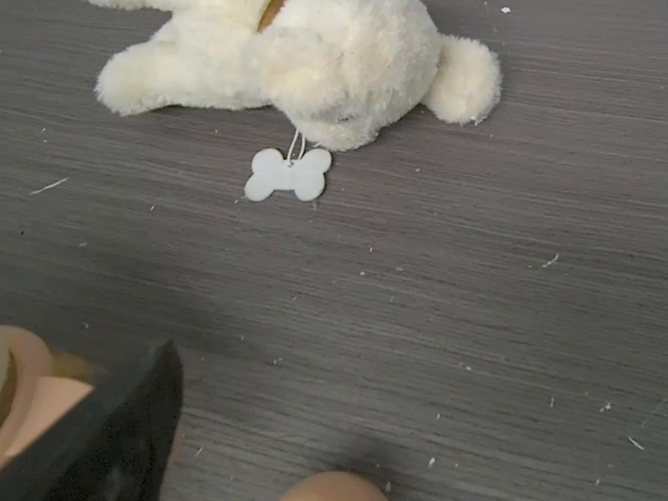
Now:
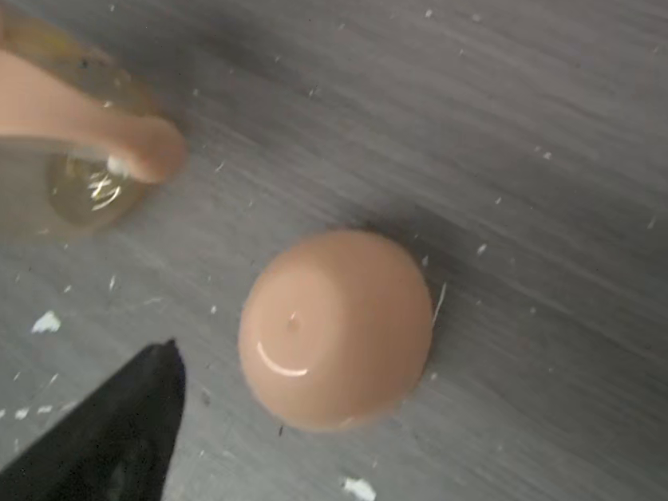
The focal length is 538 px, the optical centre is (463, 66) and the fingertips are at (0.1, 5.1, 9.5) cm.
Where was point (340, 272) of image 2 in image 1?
out of view
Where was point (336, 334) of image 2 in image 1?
out of view
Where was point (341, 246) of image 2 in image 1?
[322, 486]
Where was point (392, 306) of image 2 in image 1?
out of view
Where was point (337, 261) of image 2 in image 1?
[324, 498]
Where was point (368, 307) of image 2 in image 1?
out of view
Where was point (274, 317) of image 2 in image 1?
out of view
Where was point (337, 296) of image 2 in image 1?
out of view
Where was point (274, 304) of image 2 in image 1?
out of view
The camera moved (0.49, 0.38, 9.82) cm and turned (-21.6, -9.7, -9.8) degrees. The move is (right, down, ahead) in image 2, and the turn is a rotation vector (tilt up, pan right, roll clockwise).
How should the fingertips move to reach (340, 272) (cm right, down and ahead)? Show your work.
In image 1: out of view, so can't triangulate
Depth by eye ≈ 16.1 cm
Right of the camera ≈ -3.7 cm
Down from the camera ≈ 5.8 cm
From the fingertips = (right, down, depth) − fingertips = (-3.7, 5.8, 16.1) − (0.1, 5.1, 9.5) = (-3.8, 0.7, 6.6) cm
Between the fingers? no
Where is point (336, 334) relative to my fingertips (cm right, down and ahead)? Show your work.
In image 1: out of view, so can't triangulate
Depth by eye ≈ 15.1 cm
Right of the camera ≈ -3.6 cm
Down from the camera ≈ 7.0 cm
From the fingertips = (right, down, depth) − fingertips = (-3.6, 7.0, 15.1) − (0.1, 5.1, 9.5) = (-3.7, 1.9, 5.6) cm
Between the fingers? no
